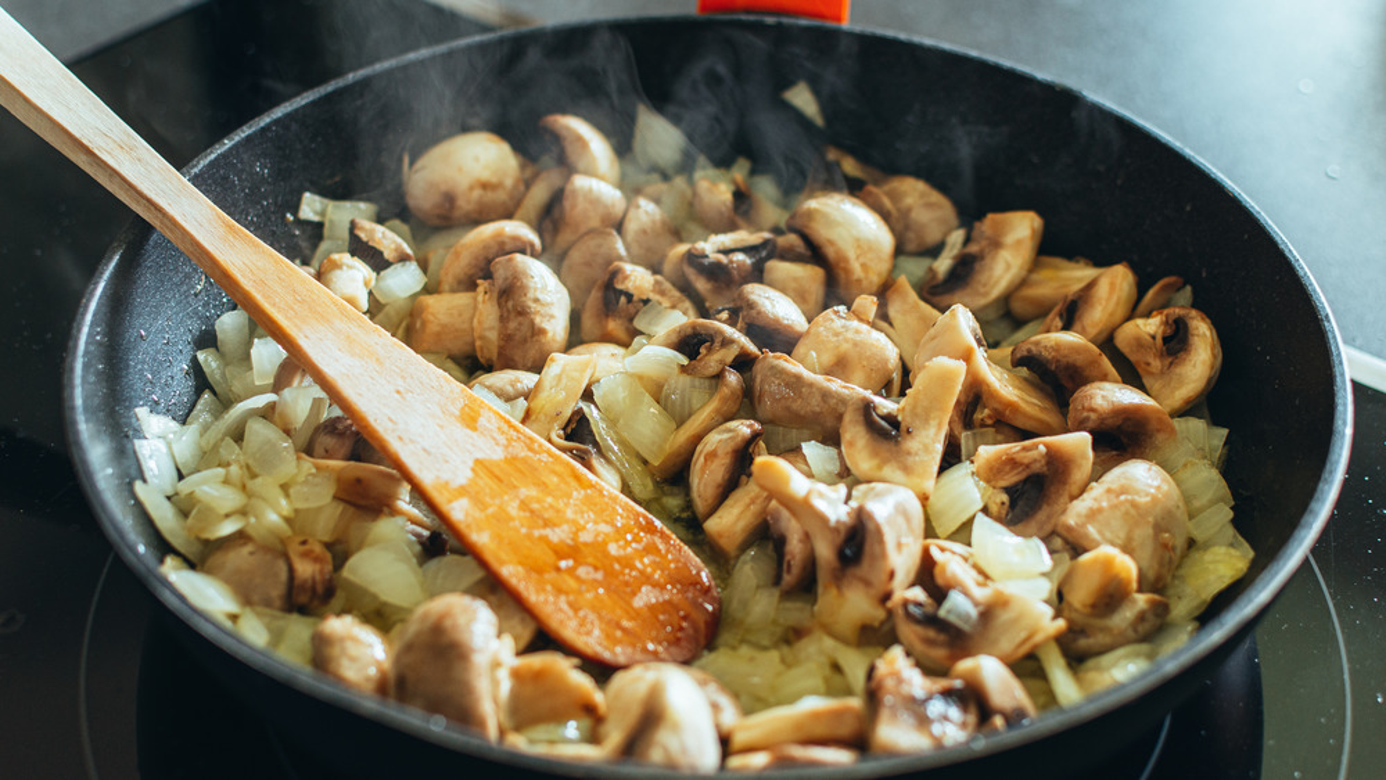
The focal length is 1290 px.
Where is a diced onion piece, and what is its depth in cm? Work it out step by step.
Position in the image: (635, 414)
Edge pixels: (604, 378), (664, 449)
Size in the image = sqrt((664 - 604)^2 + (449 - 378)^2) = 93 px
Actual size: about 2.2 cm
Distance = focal length * actual size / size in the image = 1290 * 2.2 / 93 = 30.5 cm
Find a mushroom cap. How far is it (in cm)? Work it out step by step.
Position in the image: (1133, 520)
Edge pixels: (1079, 496), (1187, 546)
Size in the image = sqrt((1187 - 1079)^2 + (546 - 496)^2) = 119 px
Actual size: about 2.6 cm
Distance = focal length * actual size / size in the image = 1290 * 2.6 / 119 = 28.2 cm
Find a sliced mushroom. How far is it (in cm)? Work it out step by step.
Position in the image: (850, 542)
Edge pixels: (778, 457), (886, 614)
Size in the image = sqrt((886 - 778)^2 + (614 - 457)^2) = 191 px
Actual size: about 3.8 cm
Distance = focal length * actual size / size in the image = 1290 * 3.8 / 191 = 25.7 cm
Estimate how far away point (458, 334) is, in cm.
34.1
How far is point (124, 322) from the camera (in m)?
0.295
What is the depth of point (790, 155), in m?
0.409
